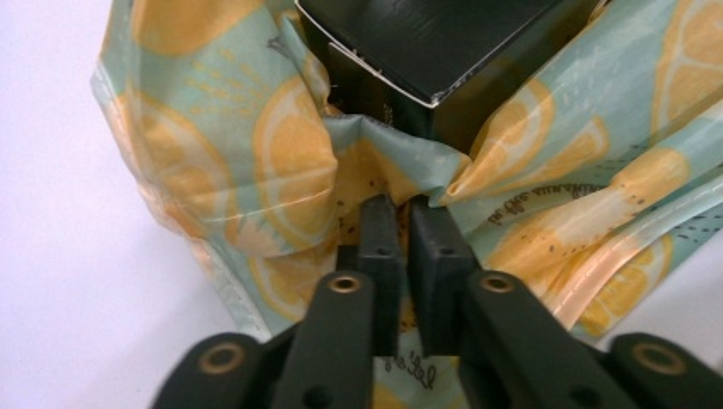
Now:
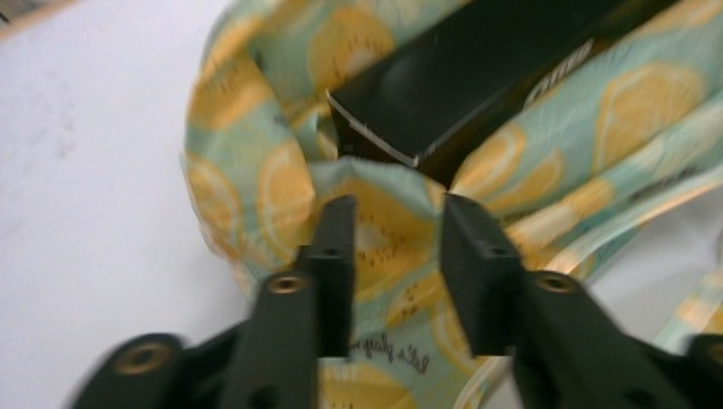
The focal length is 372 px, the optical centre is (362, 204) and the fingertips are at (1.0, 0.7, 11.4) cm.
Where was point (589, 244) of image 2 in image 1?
[657, 225]
